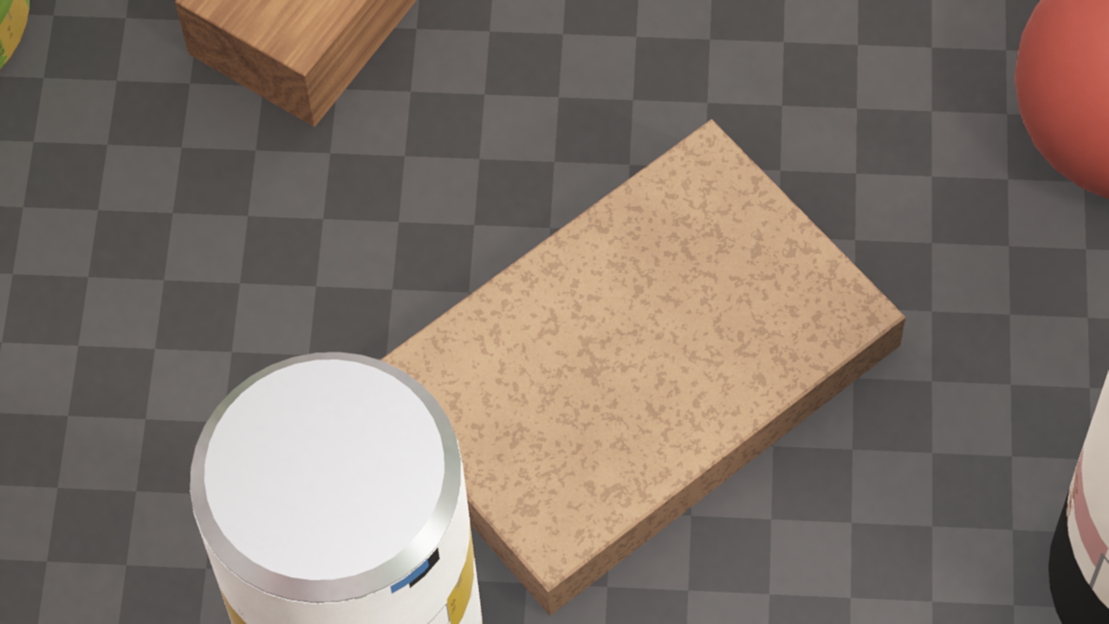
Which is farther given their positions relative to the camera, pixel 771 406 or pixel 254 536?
pixel 771 406

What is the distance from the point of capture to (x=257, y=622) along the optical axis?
721 mm

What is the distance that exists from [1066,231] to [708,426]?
13.1 centimetres

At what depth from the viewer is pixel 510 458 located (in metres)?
0.816

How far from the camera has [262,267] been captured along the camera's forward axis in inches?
34.16

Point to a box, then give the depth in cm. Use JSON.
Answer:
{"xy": [643, 360], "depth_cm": 82.9}

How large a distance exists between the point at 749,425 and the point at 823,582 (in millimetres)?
49

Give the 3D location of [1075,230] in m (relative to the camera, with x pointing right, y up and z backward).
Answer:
(0.155, 0.024, -0.867)

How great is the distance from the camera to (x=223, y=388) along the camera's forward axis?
85.0 cm

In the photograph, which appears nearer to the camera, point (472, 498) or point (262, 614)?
point (262, 614)

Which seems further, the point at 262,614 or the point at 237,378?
the point at 237,378

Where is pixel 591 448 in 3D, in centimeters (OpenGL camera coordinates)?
(1.0, -3.8, -81.7)

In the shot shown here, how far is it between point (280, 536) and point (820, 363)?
7.70 inches

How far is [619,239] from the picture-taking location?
846 mm

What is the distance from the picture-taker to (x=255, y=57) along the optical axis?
2.863 ft

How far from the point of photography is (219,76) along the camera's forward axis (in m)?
0.898

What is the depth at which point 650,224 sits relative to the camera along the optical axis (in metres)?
0.848

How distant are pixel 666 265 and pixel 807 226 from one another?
1.68 inches
